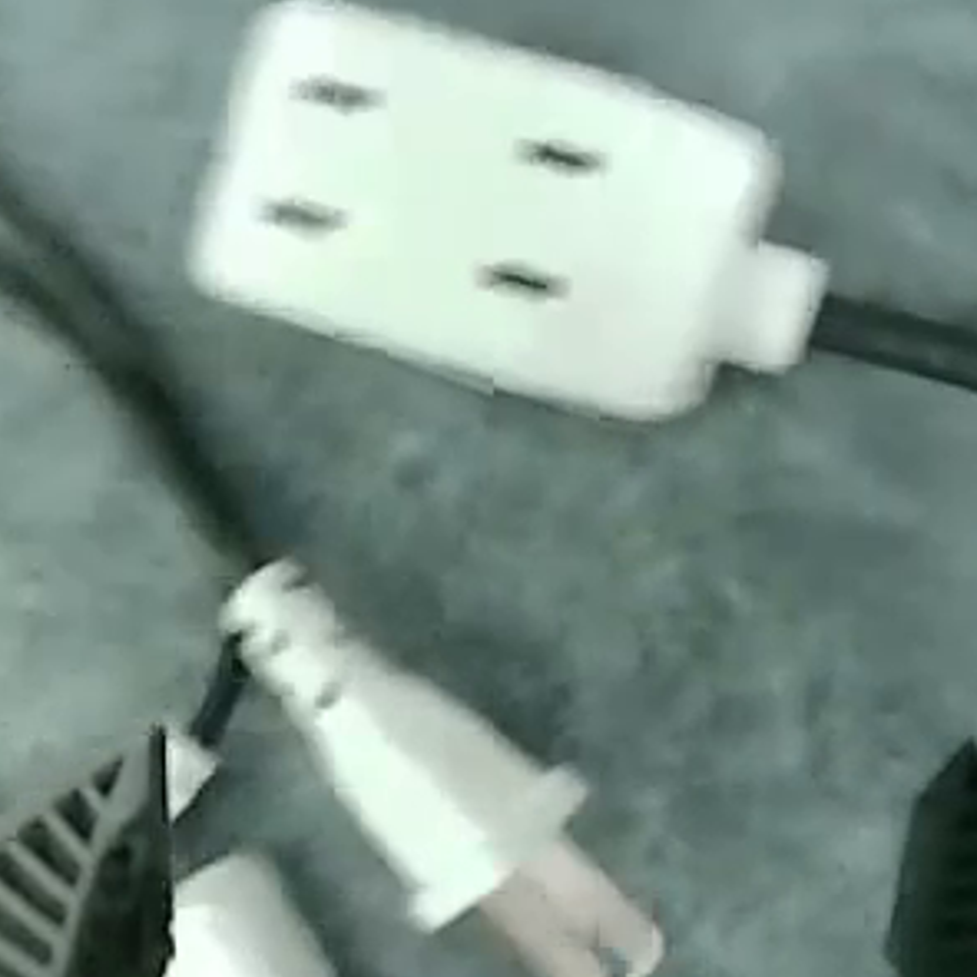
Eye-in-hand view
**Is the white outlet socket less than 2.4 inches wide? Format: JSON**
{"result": true}

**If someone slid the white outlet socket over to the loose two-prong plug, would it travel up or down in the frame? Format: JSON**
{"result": "down"}

